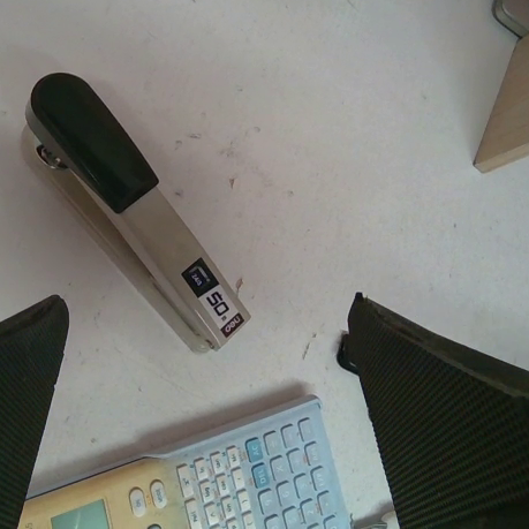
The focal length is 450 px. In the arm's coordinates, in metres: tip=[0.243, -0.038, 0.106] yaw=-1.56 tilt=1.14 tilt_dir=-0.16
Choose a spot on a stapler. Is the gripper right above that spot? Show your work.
Stapler: at (80, 149)
Where the gripper would land: (145, 326)
Offset right in the image ~ -0.041 m
Offset up in the image ~ 0.069 m
Image right, in the arm's axes = (cos(yaw), sin(yaw)) = (cos(-1.56), sin(-1.56)) = (0.011, -1.000)
Image up, in the arm's axes = (-sin(yaw), cos(yaw)) = (1.000, 0.011)
Move = offset right * image right + offset up * image up = -0.041 * (0.011, -1.000) + 0.069 * (1.000, 0.011) = (0.069, 0.042) m
Target = tip + move = (0.243, -0.038) + (0.069, 0.042) = (0.312, 0.004) m
Length of the move = sqrt(0.069**2 + 0.042**2) = 0.081 m
Lined up (within 0.02 m)? 0.081 >= 0.02, so no
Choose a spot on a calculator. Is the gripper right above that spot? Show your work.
Calculator: at (259, 471)
Where the gripper would land: (145, 326)
Offset right in the image ~ 0.058 m
Offset up in the image ~ -0.073 m
Image right, in the arm's axes = (cos(yaw), sin(yaw)) = (cos(-1.56), sin(-1.56)) = (0.011, -1.000)
Image up, in the arm's axes = (-sin(yaw), cos(yaw)) = (1.000, 0.011)
Move = offset right * image right + offset up * image up = 0.058 * (0.011, -1.000) + (-0.073) * (1.000, 0.011) = (-0.072, -0.059) m
Target = tip + move = (0.243, -0.038) + (-0.072, -0.059) = (0.171, -0.097) m
Length of the move = sqrt((-0.072)**2 + (-0.059)**2) = 0.093 m
Lined up (within 0.02 m)? 0.093 >= 0.02, so no
